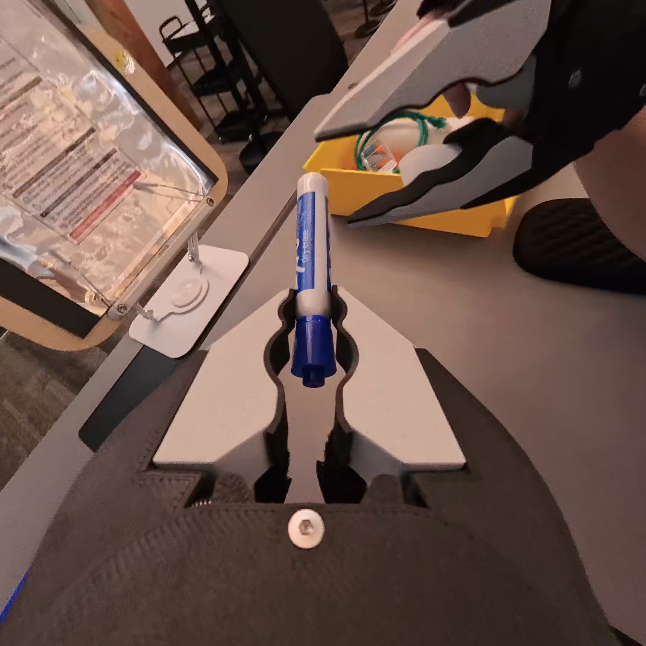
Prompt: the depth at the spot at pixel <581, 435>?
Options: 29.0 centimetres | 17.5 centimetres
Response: 29.0 centimetres

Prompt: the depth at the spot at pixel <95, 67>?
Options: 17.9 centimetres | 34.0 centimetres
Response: 34.0 centimetres

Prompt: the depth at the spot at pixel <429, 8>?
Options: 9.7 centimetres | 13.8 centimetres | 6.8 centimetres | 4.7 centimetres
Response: 13.8 centimetres

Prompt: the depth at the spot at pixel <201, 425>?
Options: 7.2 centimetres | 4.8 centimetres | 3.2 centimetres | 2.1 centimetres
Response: 7.2 centimetres

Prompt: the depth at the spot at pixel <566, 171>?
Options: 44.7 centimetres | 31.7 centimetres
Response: 44.7 centimetres

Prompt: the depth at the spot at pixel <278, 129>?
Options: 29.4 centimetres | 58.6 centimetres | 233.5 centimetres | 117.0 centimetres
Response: 233.5 centimetres

